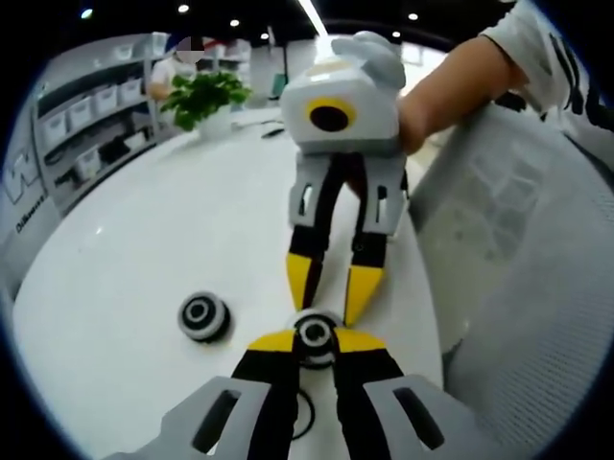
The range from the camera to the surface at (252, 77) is 129.4 in.
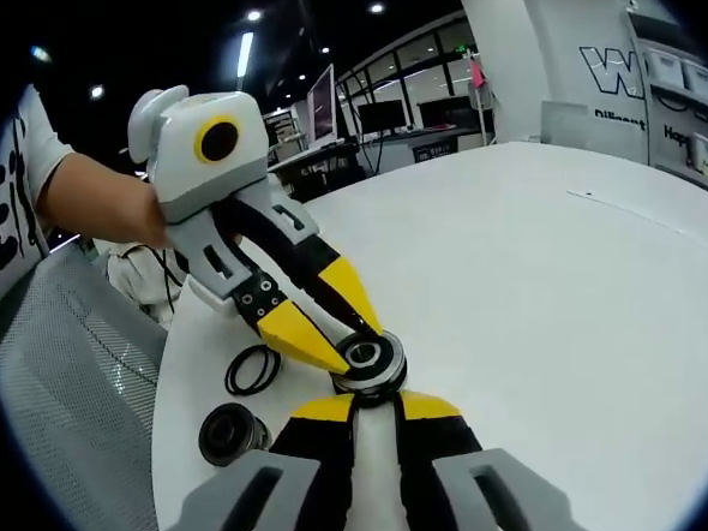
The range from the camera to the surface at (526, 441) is 2.9 in.
